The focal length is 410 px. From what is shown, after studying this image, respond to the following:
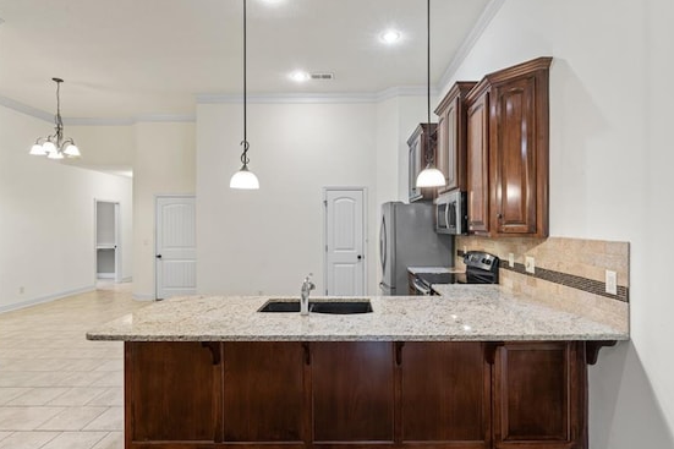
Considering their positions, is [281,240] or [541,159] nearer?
[541,159]

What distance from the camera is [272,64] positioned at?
15.8 feet

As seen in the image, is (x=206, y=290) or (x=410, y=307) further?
(x=206, y=290)

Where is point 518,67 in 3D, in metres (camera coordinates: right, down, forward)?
(1.15, -0.99, 2.59)

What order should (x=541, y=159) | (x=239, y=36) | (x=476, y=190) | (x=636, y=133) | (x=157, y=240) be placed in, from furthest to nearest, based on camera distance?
(x=157, y=240) > (x=239, y=36) > (x=476, y=190) > (x=541, y=159) > (x=636, y=133)

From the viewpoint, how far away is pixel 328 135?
590 centimetres

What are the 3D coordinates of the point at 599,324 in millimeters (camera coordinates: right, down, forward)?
(1305, 498, 1997)

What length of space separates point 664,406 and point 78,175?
9.27 m

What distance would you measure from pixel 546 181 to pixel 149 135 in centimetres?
650

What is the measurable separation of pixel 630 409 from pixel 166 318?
2.34m

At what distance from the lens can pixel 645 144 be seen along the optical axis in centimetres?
176

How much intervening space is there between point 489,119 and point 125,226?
9613 millimetres

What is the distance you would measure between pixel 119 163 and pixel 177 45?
3.97 meters

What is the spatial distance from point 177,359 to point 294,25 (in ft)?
10.3

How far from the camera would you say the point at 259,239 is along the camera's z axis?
5915 millimetres

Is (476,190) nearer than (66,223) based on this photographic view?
Yes

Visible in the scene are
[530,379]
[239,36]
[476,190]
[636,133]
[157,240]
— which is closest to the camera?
[636,133]

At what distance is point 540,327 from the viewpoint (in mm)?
1990

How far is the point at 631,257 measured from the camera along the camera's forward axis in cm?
183

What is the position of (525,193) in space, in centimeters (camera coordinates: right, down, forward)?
(120, -19, 258)

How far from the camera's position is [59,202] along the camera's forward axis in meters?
7.57

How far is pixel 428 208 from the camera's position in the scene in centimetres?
440

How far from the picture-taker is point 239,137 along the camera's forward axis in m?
5.92
